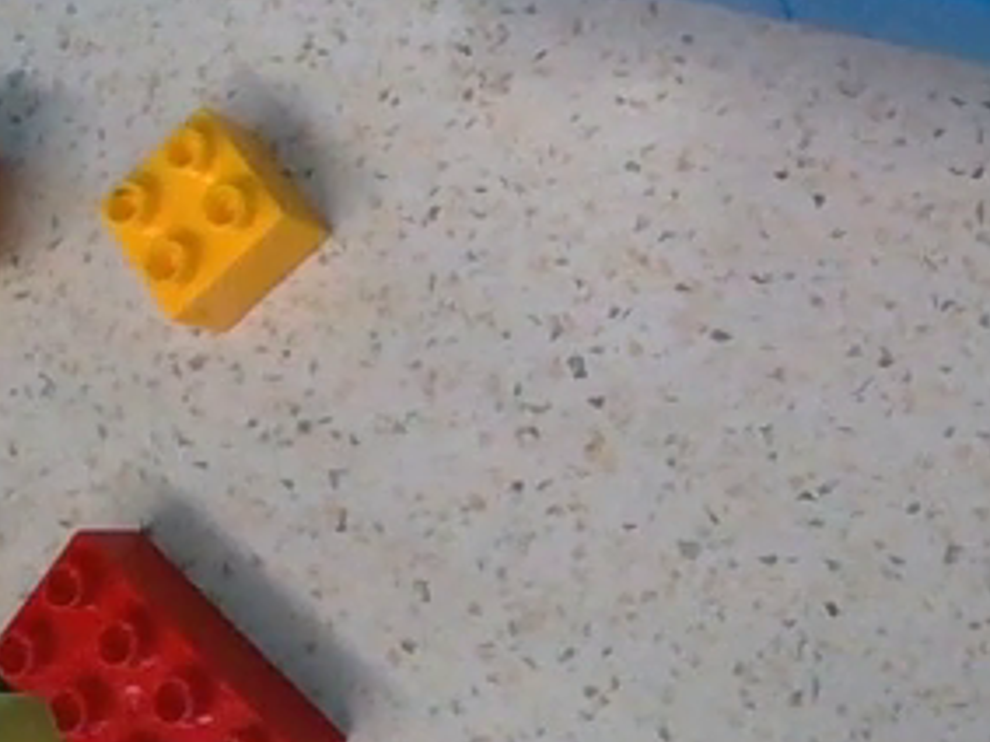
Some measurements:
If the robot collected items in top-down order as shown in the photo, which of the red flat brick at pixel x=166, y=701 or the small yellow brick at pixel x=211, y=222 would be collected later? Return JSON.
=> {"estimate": "the red flat brick"}
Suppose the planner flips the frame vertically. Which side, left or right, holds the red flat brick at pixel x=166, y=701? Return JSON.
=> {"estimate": "left"}
